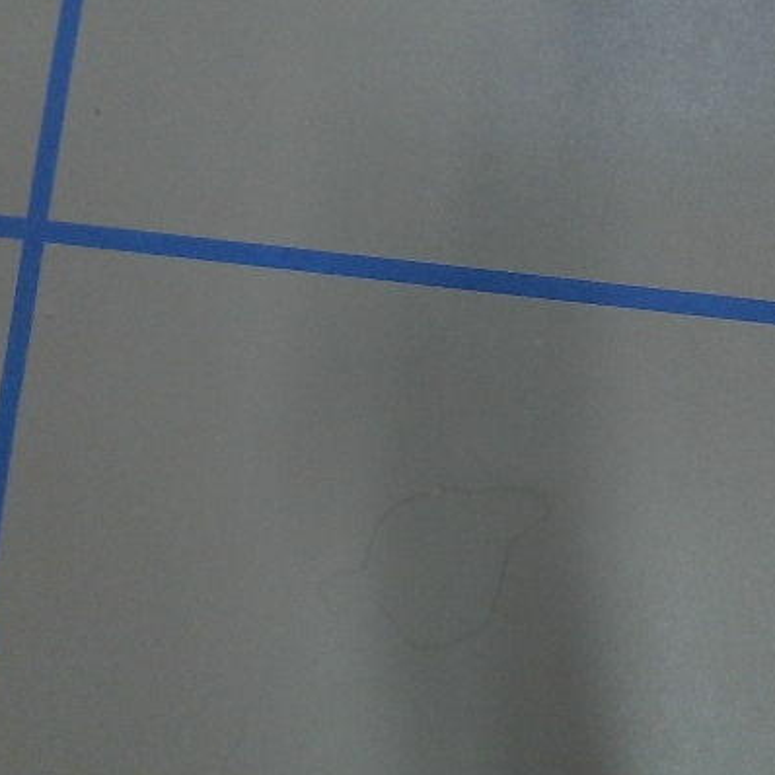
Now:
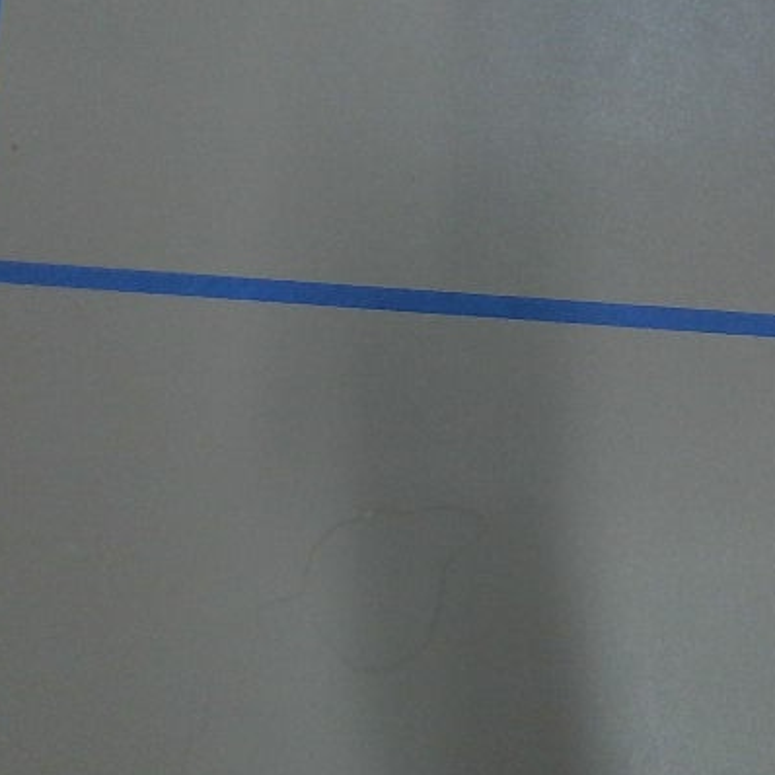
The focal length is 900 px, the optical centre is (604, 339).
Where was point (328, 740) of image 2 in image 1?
[385, 711]
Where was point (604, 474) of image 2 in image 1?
[671, 460]
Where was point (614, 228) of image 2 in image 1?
[691, 216]
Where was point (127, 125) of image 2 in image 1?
[214, 96]
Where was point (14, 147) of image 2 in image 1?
[103, 113]
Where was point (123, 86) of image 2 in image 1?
[212, 57]
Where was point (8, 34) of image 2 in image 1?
[102, 2]
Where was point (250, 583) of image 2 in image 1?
[315, 551]
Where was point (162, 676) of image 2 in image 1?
[226, 639]
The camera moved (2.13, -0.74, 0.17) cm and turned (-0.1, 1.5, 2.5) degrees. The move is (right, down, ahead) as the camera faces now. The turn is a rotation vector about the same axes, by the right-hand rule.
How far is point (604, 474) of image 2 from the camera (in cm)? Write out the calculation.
Same point in image 1: (671, 460)
Lens distortion: small
Corrected for the turn = (671, 460) rotated by (0.1, -1.5, -2.5) degrees = (653, 456)
Disparity in x = 653 − 604 = 49 px
Pixels from centre = 653 − 604 = 49 px
Depth = (focal length × move right − pixels from centre × move ahead) / disparity = (900 × 2.13 − 49 × 0.17) / 49 = (1917 − 8.33) / 49 = 1908.67 / 49 = 39.0 cm
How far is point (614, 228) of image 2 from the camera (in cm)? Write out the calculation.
Same point in image 1: (691, 216)
Lens distortion: small
Corrected for the turn = (691, 216) rotated by (0.1, -1.5, -2.5) degrees = (662, 212)
Disparity in x = 662 − 614 = 48 px
Pixels from centre = 662 − 604 = 58 px
Depth = (focal length × move right − pixels from centre × move ahead) / disparity = (900 × 2.13 − 58 × 0.17) / 48 = (1917 − 9.86) / 48 = 1907.14 / 48 = 39.7 cm
